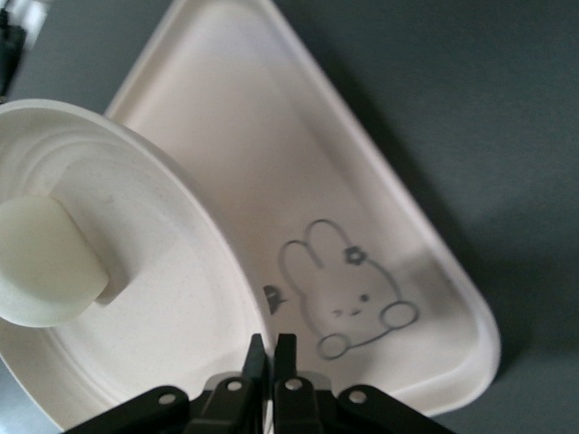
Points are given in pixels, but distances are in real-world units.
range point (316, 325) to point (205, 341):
57 mm
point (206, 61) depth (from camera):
197 mm
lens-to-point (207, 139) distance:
207 mm
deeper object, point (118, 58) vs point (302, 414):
Point (118, 58)
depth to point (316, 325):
197 mm
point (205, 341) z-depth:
179 mm
